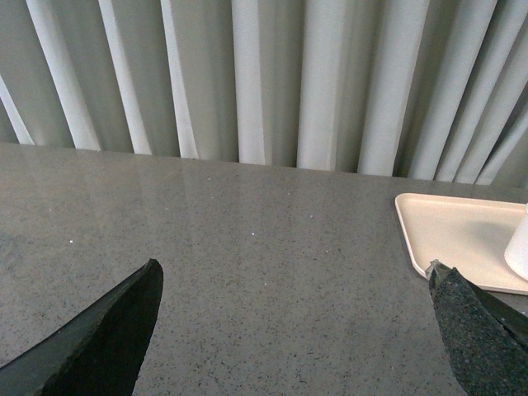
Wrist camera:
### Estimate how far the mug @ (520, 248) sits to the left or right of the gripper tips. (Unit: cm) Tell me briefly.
About 31 cm right.

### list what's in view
A shallow tray, a white cup-like object cut off by the frame, a dark speckled surface, a pale ribbed backdrop and two dark gripper fingers.

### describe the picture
A gripper's view of a mostly empty dark grey surface, with a pale tray holding a white rounded object at the right edge and a ribbed grey-white backdrop behind.

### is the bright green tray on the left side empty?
The tray is pale beige, not bright green, and it's on the right with a white object on it.

